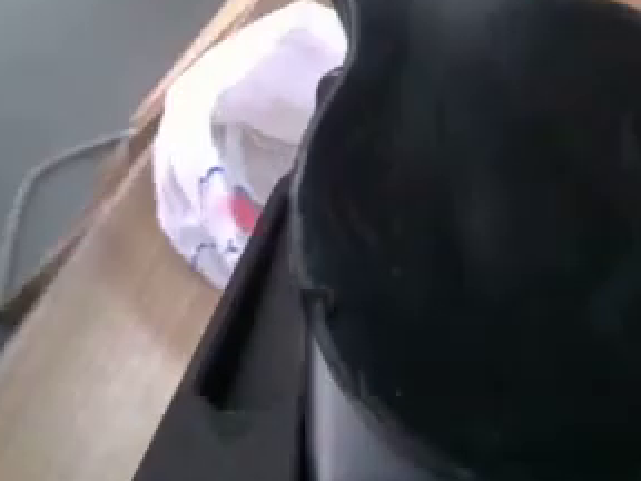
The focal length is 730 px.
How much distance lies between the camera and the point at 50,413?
1.167 feet

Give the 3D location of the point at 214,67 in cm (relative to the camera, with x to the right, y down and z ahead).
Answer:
(-5.9, -9.8, 41.6)

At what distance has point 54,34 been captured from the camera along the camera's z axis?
52.04 inches

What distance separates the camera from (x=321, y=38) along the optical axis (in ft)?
1.44

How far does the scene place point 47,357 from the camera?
0.36 meters

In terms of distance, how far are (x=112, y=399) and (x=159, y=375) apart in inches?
1.19

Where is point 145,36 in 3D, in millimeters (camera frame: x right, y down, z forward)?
(-344, -407, 1464)

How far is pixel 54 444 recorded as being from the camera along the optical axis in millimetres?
352

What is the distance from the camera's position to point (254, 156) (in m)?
0.49

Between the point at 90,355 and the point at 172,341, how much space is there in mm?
48

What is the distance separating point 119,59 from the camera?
1.40 m

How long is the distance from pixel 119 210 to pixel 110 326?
0.237 feet

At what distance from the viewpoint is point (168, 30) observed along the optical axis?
1.50 meters

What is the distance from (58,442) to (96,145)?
1.01 m

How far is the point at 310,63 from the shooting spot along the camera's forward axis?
446 millimetres

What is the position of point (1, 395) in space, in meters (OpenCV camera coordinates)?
(-0.146, 0.071, 0.346)
